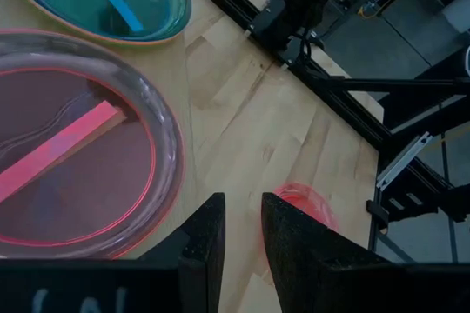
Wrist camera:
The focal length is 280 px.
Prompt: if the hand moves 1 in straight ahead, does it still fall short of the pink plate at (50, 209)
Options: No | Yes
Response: Yes

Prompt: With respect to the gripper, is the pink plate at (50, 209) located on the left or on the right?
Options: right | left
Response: left

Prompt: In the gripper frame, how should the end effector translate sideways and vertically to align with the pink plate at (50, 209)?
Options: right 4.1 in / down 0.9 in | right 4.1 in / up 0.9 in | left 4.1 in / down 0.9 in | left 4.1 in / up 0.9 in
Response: left 4.1 in / down 0.9 in

